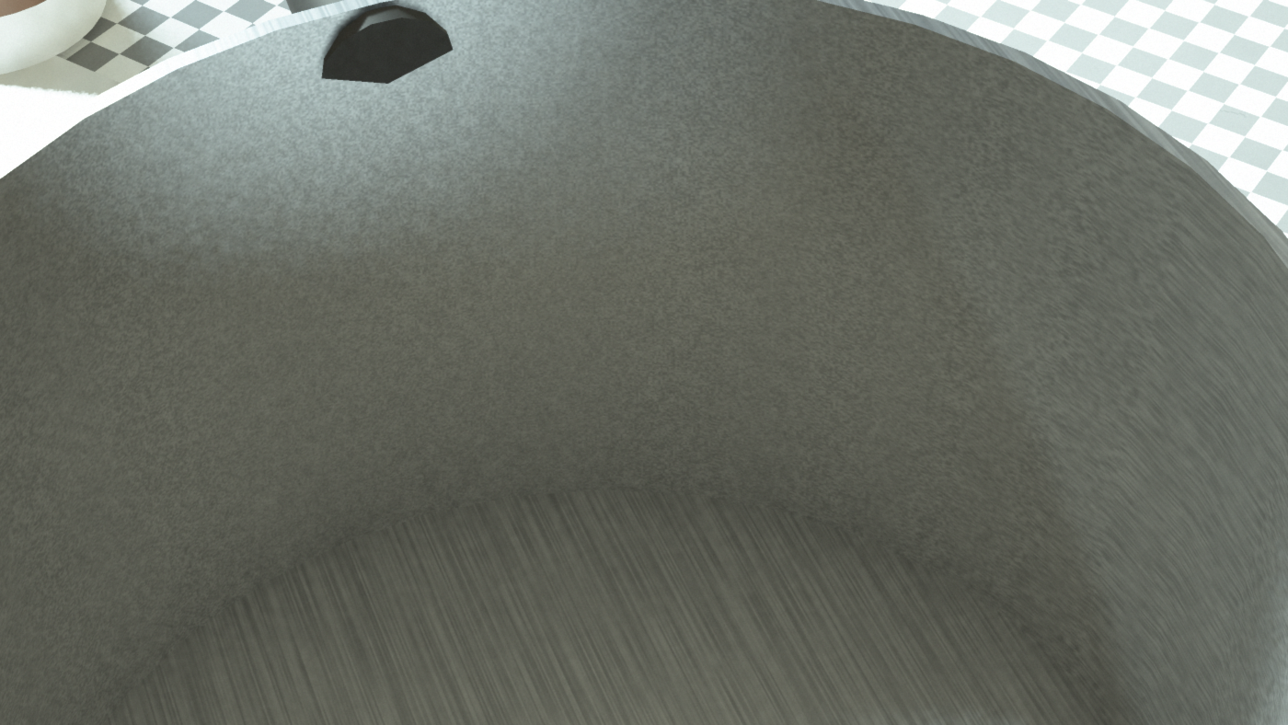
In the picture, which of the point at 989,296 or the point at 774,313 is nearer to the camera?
the point at 989,296

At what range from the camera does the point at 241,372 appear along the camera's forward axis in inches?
15.78

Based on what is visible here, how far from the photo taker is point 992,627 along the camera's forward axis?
1.396 feet

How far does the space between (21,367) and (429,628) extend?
98 mm

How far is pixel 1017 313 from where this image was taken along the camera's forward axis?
38.7cm

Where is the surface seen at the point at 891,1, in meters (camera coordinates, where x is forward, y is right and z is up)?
(0.574, 0.059, 0.086)

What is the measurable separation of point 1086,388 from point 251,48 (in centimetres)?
14.0

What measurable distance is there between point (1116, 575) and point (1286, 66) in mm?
204

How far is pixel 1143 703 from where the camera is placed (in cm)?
39.8

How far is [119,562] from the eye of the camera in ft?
1.305

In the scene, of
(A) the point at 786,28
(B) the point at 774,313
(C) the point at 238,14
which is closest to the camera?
(A) the point at 786,28

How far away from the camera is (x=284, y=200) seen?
15.20 inches

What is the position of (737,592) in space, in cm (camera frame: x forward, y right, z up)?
(43.1, 1.7, -4.1)

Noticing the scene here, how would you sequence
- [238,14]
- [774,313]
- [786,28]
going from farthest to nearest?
[238,14] → [774,313] → [786,28]

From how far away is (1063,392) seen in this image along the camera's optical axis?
0.388 meters

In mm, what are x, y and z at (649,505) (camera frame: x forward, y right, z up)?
(447, 1, -26)

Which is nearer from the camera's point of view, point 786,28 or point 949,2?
point 786,28

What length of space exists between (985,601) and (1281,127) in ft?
0.545

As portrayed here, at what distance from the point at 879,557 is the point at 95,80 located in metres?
0.223

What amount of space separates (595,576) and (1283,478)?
0.140m

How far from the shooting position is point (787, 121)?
389 millimetres

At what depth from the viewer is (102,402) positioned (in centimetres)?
37.8
